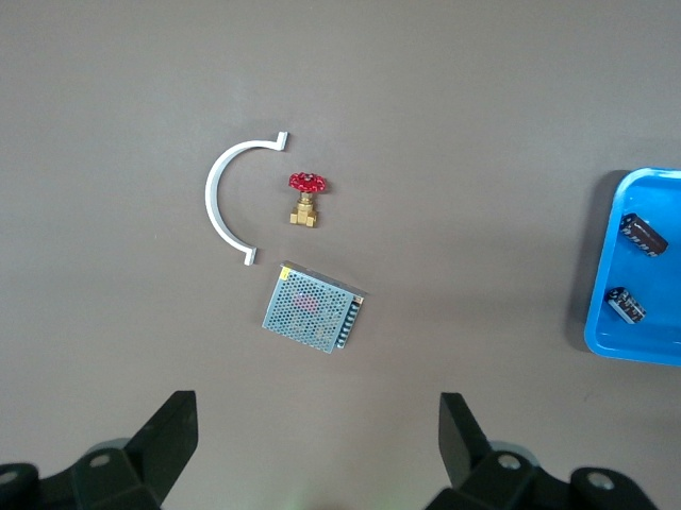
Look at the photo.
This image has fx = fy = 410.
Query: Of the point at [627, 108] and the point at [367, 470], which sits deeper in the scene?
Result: The point at [367, 470].
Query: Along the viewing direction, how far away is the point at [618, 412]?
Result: 24.5 inches.
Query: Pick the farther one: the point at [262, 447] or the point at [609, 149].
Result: The point at [262, 447].
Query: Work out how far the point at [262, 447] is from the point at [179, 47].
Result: 24.9 inches.
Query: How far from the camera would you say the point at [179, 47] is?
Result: 22.9 inches.
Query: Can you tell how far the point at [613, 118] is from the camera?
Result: 21.7 inches.
